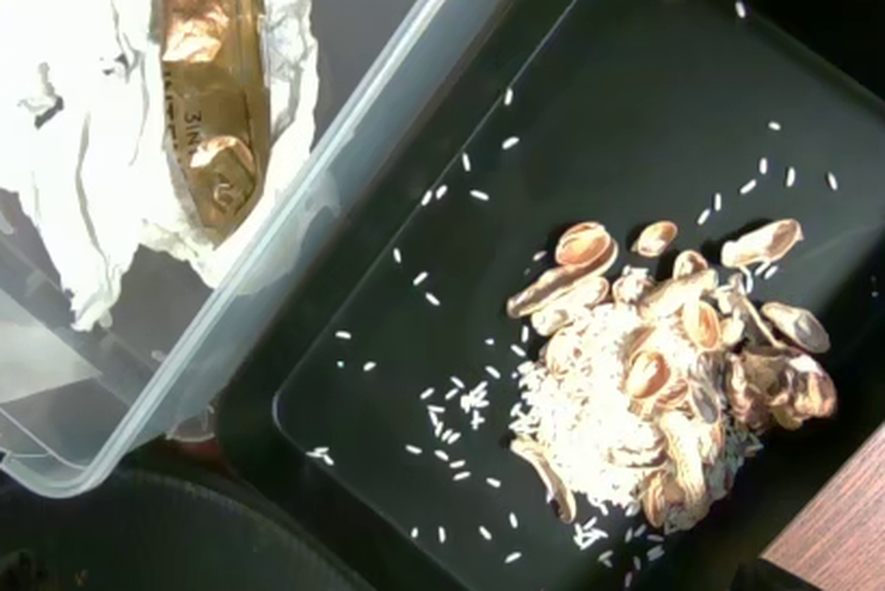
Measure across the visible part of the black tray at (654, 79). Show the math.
Actual span ≈ 19.7 cm
Edge pixels: (437, 107), (848, 456)
Span in pixels = sqrt((848 - 437)^2 + (456 - 107)^2) = 539 px
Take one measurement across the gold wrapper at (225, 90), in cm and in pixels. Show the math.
Actual span ≈ 3.8 cm
Edge pixels: (166, 94), (266, 88)
Span in pixels = sqrt((266 - 166)^2 + (94 - 88)^2) = 100 px
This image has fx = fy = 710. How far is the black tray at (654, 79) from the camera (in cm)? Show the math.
Depth = focal length * actual span / span in pixels = 710 * 19.7 / 539 = 25.9 cm
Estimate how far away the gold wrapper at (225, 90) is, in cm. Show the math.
Depth = focal length * actual span / span in pixels = 710 * 3.8 / 100 = 27.0 cm
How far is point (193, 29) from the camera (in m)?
0.271
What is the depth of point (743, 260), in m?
0.267
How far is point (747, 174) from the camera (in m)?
0.266
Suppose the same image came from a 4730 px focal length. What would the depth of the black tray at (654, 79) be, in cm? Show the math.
Depth = focal length * actual span / span in pixels = 4730 * 19.7 / 539 = 172.9 cm
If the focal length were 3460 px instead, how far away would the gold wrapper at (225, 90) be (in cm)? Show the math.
Depth = focal length * actual span / span in pixels = 3460 * 3.8 / 100 = 131.5 cm
